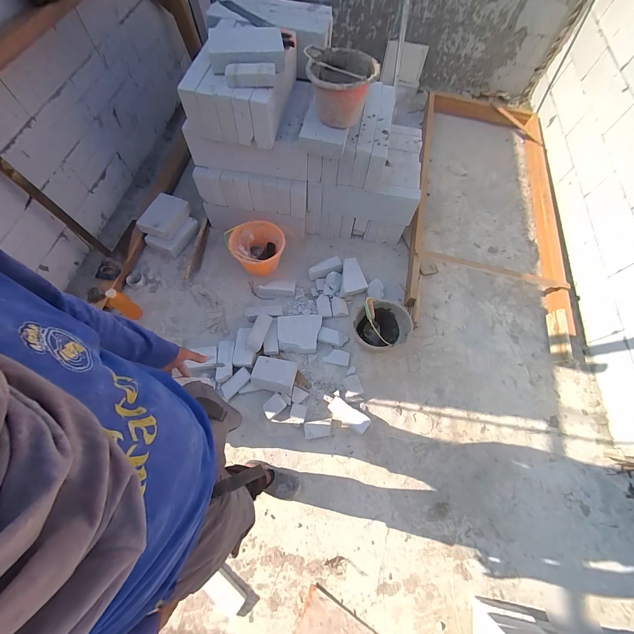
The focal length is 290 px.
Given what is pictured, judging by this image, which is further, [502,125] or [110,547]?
[502,125]

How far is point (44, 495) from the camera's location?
0.490 ft

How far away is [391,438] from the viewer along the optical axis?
135.0 centimetres

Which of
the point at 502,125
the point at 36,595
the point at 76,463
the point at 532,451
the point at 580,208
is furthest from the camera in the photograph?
the point at 502,125

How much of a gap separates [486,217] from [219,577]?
2345 mm

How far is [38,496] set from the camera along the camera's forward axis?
148mm

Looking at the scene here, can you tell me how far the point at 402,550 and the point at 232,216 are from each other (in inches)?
70.15

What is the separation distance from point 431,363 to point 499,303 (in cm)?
55.7

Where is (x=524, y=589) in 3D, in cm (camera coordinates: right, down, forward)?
(80.0, 105.0, 111.6)

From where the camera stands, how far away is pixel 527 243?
1.794 m

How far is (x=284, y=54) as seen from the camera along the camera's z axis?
1142mm

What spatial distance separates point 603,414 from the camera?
1.380m

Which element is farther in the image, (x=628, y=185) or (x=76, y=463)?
(x=628, y=185)

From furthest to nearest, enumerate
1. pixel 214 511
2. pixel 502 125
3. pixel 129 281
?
pixel 502 125 > pixel 129 281 > pixel 214 511

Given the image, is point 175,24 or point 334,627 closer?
point 334,627

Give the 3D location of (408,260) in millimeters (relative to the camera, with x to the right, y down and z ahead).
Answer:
(523, -320, 1650)

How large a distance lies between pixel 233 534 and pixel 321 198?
1.459 meters

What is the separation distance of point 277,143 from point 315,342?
3.033 ft

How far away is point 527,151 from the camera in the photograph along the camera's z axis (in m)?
2.101

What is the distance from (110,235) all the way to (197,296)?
624mm

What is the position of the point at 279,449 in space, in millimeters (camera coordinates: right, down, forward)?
(-173, 605, 1318)

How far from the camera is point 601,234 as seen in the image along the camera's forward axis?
1572 mm

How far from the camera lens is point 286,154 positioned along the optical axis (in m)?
1.302
